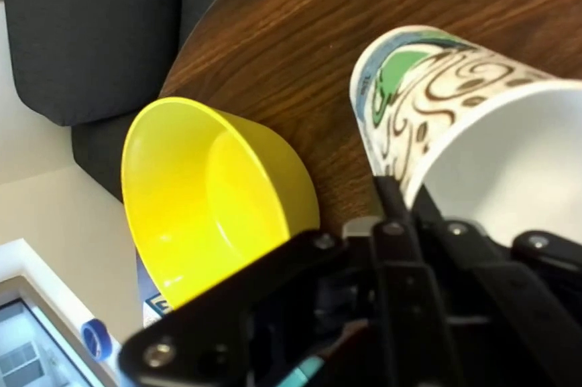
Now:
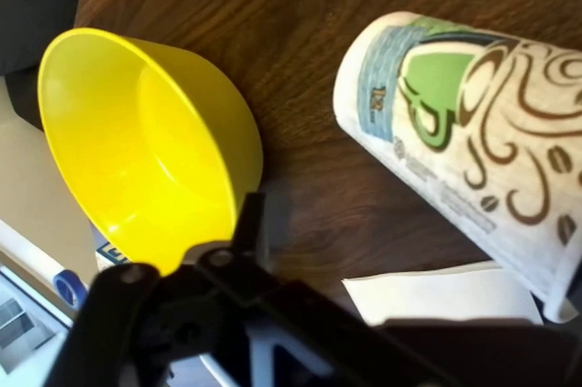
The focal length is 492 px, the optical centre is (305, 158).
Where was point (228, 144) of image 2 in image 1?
[293, 215]
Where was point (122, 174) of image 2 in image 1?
[182, 231]
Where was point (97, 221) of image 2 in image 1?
[153, 273]
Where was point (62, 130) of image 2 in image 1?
[137, 184]
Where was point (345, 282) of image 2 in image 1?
hidden
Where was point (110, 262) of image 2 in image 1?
[157, 314]
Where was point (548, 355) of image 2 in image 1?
on the gripper
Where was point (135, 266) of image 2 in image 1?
on the gripper
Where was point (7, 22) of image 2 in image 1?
[84, 78]
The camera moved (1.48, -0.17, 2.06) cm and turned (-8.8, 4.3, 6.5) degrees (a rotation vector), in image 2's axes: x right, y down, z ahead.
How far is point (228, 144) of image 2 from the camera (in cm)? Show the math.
Same point in image 1: (293, 215)
Lens distortion: small
With the camera's turn undone = (293, 215) rotated by (8.8, -4.3, -6.5) degrees = (258, 142)
Parallax in x = 258 - 228 = 30 px
Pixels from centre = 258 - 305 = -47 px
Depth = (focal length * move right - pixels from centre * move ahead) / parallax = (492 * 1.48 - (-47) * 2.06) / 30 = (728.16 - (-96.82)) / 30 = 824.98 / 30 = 27.5 cm
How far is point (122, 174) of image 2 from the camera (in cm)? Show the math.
Same point in image 1: (182, 231)
Lens distortion: small
With the camera's turn undone = (182, 231) rotated by (8.8, -4.3, -6.5) degrees = (149, 171)
Parallax in x = 149 - 122 = 27 px
Pixels from centre = 149 - 305 = -156 px
Depth = (focal length * move right - pixels from centre * move ahead) / parallax = (492 * 1.48 - (-156) * 2.06) / 27 = (728.16 - (-321.36)) / 27 = 1049.52 / 27 = 38.9 cm
